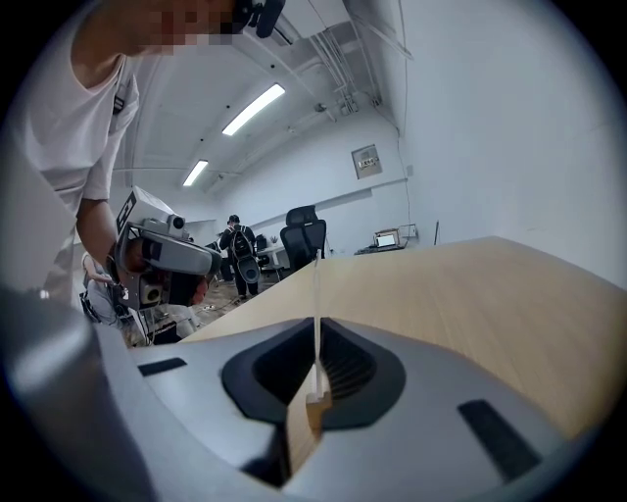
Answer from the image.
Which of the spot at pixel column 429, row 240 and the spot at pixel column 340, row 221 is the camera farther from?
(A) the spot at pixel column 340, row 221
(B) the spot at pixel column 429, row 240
A
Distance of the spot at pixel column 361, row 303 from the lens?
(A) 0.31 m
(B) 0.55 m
A
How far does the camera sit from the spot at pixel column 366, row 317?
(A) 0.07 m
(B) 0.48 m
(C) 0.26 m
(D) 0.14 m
C
